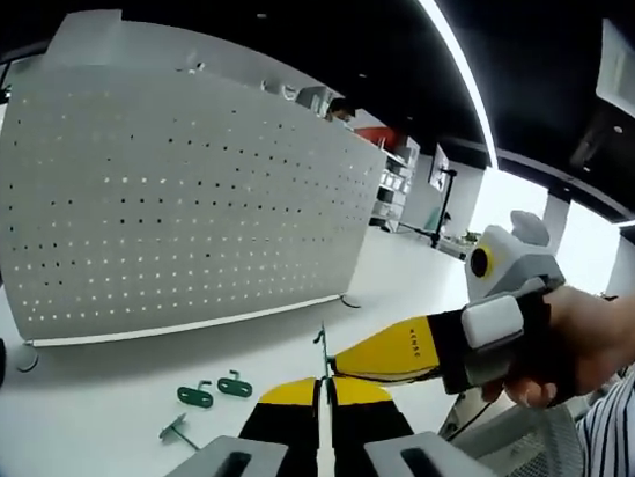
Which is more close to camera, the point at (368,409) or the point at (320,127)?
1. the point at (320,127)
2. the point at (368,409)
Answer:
2
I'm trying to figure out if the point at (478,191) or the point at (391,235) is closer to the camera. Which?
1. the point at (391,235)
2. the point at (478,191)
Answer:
1
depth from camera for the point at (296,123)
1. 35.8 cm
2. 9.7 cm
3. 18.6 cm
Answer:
1
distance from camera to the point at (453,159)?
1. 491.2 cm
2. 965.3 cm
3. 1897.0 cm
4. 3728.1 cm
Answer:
1
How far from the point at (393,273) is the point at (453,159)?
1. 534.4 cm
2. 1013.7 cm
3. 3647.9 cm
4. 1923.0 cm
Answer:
1
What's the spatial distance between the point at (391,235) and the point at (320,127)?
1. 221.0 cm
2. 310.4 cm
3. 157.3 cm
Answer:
3
